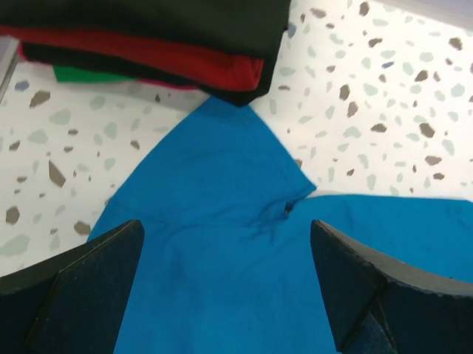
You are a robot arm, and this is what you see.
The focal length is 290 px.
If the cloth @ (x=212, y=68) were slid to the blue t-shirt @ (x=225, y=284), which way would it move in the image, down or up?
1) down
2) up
1
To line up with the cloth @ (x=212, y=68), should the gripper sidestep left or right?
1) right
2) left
2
